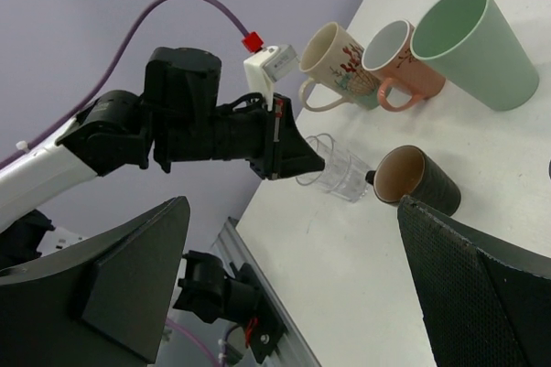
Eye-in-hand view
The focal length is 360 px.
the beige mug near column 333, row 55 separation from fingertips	422 mm
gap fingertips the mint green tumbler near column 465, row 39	261 mm
